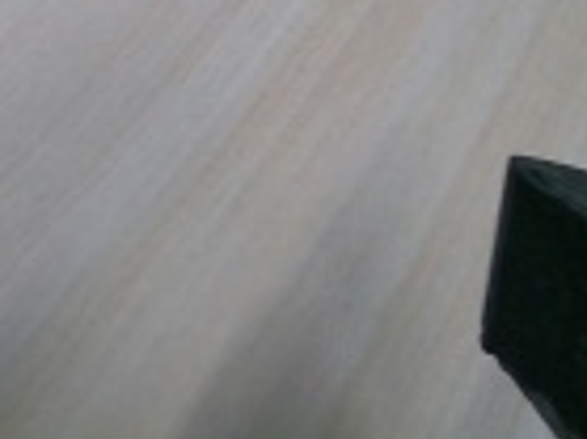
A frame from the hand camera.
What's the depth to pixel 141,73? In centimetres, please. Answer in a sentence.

The depth is 14.5 cm.

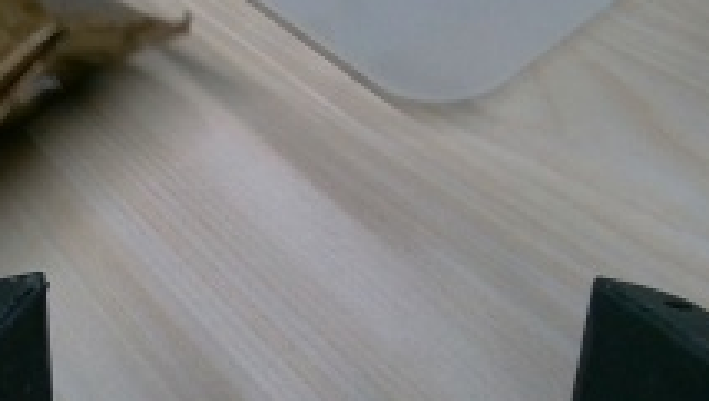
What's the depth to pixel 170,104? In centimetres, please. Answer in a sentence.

The depth is 19.4 cm.

